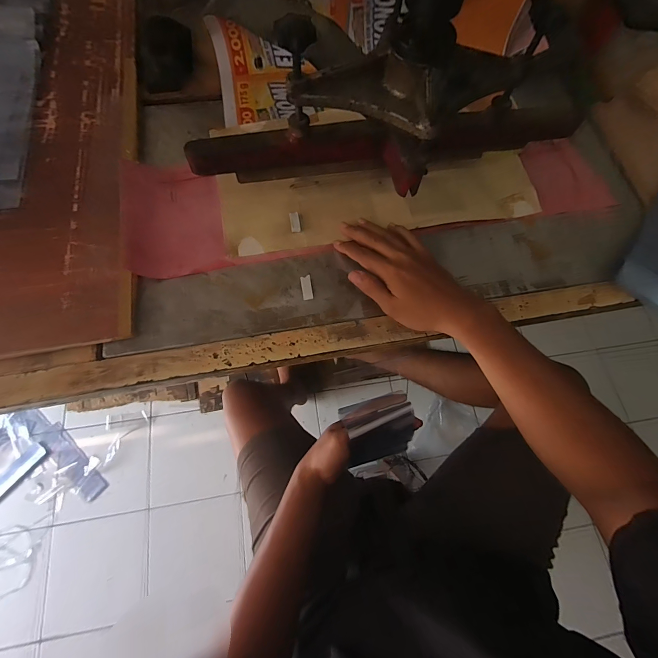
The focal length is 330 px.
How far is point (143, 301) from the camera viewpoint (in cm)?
38.6

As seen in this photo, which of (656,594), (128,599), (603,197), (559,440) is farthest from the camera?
(128,599)

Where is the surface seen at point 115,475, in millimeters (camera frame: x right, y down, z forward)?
(-750, 514, 1141)

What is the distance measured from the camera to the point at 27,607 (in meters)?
1.012

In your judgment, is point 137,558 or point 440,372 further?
point 137,558

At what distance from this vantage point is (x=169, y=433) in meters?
1.195

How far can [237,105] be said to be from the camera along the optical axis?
51.1 centimetres

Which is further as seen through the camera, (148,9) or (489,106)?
(148,9)

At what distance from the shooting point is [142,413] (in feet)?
3.958

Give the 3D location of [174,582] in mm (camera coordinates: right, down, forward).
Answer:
(-513, 844, 1082)

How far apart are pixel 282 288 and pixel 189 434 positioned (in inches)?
40.17

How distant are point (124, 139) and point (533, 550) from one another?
2.876 feet

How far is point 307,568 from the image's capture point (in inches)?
17.64

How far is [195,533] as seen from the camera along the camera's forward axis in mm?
1170

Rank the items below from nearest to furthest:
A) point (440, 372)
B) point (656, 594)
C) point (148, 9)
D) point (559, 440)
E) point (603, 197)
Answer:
point (656, 594) → point (559, 440) → point (603, 197) → point (148, 9) → point (440, 372)

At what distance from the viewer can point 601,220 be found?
463mm

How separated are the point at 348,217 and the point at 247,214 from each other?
0.443 feet

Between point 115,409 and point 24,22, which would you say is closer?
point 24,22

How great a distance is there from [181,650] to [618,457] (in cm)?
134.9

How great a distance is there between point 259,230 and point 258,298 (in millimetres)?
98

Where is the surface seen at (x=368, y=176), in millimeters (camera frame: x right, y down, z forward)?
(57, -218, 466)

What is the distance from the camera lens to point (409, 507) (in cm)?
56.9

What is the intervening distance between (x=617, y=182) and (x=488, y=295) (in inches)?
12.19
